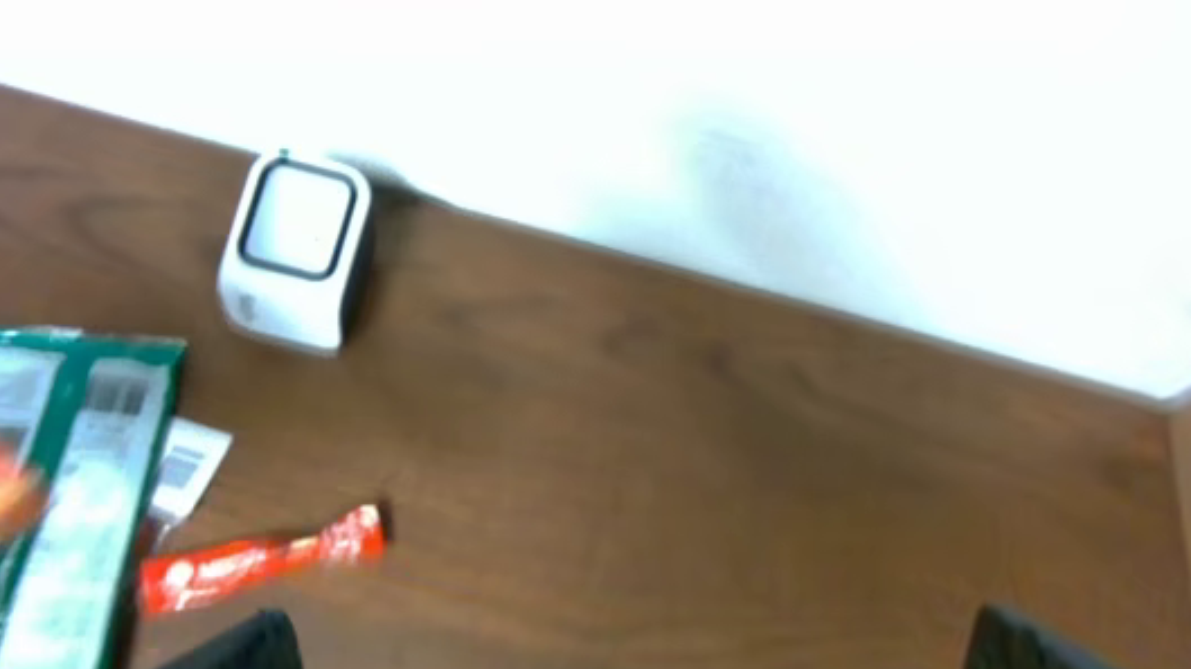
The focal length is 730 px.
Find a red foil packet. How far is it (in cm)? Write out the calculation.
Pixel: (187, 577)
Endpoints: (137, 591), (384, 530)
Size in the image = √((384 - 137)² + (591 - 530)²) = 254 px
Actual size ≈ 16.2 cm
Distance = focal length × actual size / size in the image = 730 × 16.2 / 254 = 46.6 cm
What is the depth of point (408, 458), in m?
0.554
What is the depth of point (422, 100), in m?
0.554
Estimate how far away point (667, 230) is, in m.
0.635
